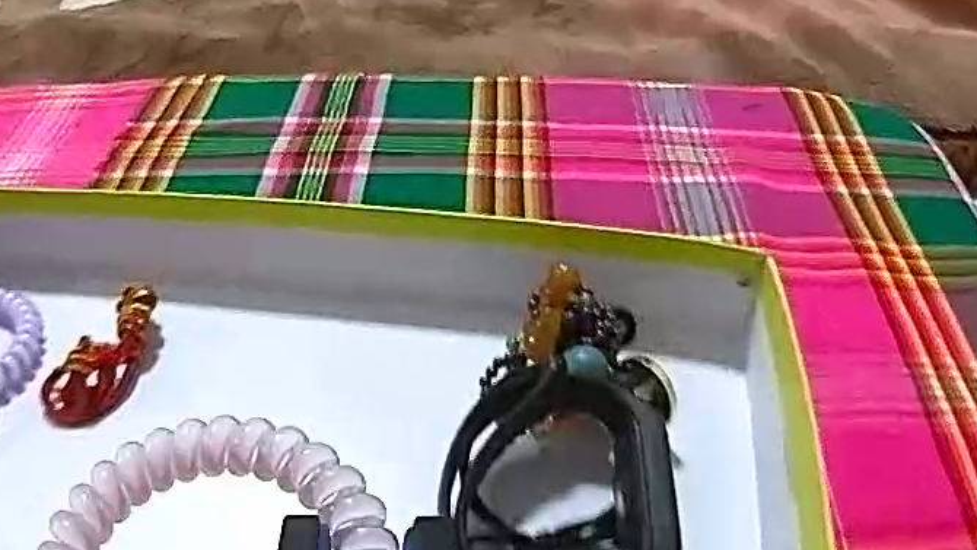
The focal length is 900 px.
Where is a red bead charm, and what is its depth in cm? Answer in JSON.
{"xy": [95, 371], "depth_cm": 25.1}
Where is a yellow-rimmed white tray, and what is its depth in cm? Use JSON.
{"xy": [788, 393], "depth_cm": 20.6}
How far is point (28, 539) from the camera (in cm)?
21.6
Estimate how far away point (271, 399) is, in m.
0.249
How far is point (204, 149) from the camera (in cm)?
35.5
